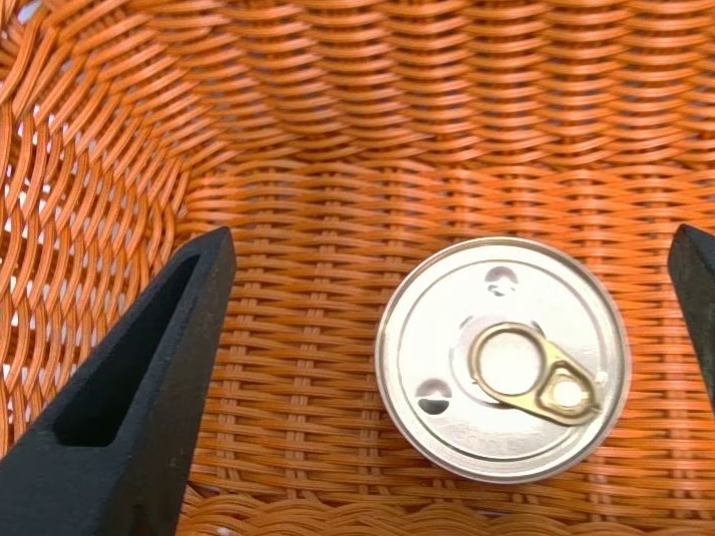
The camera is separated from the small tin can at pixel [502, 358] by 18cm.
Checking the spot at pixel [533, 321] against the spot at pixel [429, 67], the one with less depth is the spot at pixel [533, 321].
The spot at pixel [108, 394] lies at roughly 9cm from the camera.
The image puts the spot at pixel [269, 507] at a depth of 21cm.
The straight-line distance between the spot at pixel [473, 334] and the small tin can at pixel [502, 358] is 1cm.
